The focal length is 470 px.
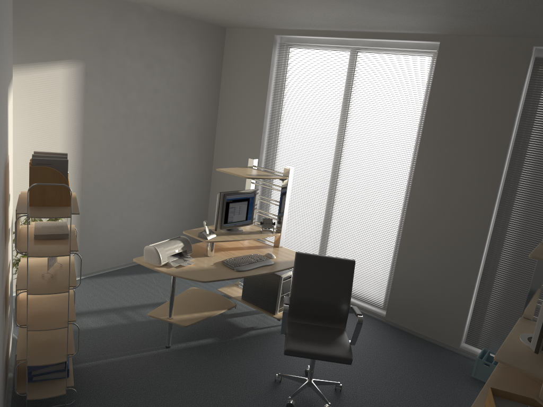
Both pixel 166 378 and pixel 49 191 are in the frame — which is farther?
pixel 166 378

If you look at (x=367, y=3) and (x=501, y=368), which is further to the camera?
(x=367, y=3)

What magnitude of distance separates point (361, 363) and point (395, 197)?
182 centimetres

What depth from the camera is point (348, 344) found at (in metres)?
3.47

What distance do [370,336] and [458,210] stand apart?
153cm

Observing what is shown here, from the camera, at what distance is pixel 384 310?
17.3 feet

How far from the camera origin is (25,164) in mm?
4468

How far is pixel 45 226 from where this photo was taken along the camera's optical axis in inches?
129

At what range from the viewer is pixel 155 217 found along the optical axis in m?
5.89

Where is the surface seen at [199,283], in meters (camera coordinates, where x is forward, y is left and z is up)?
(5.50, 0.84, -0.93)

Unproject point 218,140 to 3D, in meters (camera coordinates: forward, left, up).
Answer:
(6.36, 0.72, 0.85)

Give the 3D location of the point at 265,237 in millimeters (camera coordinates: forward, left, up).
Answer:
(4625, 60, -331)

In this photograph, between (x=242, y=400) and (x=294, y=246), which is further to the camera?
(x=294, y=246)

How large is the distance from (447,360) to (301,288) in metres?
1.82

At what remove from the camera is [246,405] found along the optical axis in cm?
349

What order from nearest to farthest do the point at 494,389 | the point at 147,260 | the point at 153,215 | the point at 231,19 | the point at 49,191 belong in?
the point at 494,389 < the point at 49,191 < the point at 147,260 < the point at 231,19 < the point at 153,215

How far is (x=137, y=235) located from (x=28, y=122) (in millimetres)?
1875

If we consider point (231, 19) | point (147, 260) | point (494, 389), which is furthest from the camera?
point (231, 19)

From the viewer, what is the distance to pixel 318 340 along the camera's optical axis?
346 cm

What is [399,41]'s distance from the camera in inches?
188

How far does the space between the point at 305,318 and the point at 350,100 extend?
2.54 metres

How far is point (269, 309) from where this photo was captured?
469cm

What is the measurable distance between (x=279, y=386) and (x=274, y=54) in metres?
3.81
